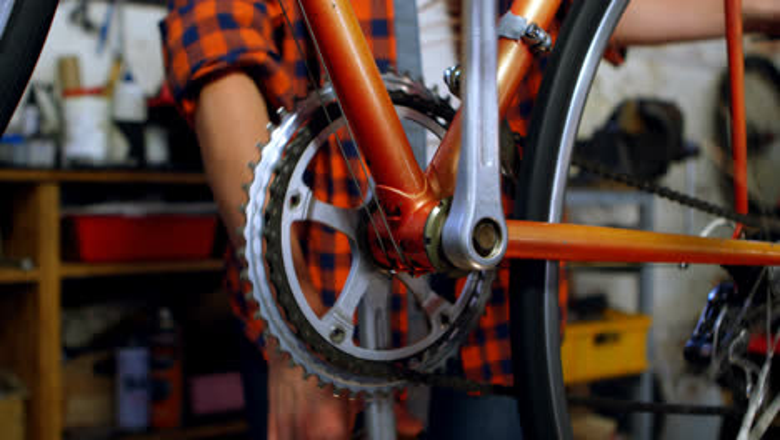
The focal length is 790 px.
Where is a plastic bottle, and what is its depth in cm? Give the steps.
Pixel: (165, 372)
Opposite edges: (164, 307), (167, 427)
Apparent span = √((167 - 164)² + (427 - 307)²) = 120 px
True span ≈ 20.3 cm
Distance = focal length × true span / apparent span = 790 × 20.3 / 120 = 133.6 cm
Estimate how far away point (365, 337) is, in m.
0.654
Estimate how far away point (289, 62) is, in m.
0.718
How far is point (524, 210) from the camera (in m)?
0.643
